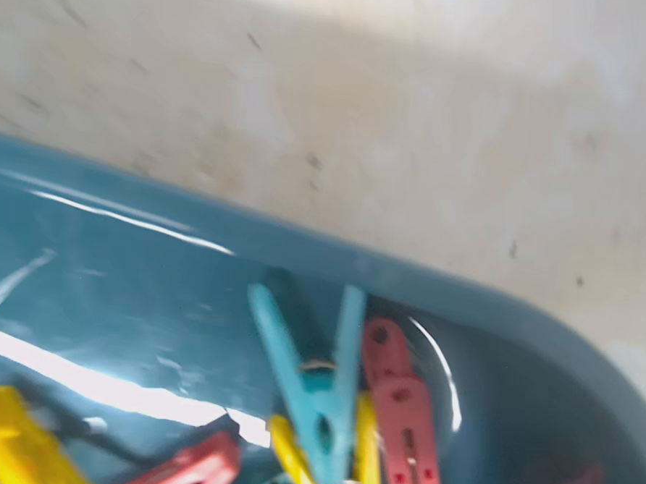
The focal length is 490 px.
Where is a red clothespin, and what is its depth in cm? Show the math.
Position in the image: (397, 388)
Opposite edges: (379, 430), (431, 419)
Size in pixels = sqrt((431 - 379)**2 + (430 - 419)**2) = 53 px
Real size ~ 1.5 cm
Distance from the camera = focal length * real size / size in pixels = 490 * 1.5 / 53 = 13.9 cm
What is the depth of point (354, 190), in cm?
13.6
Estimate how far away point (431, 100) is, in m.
0.13
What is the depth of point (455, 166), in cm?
13.4
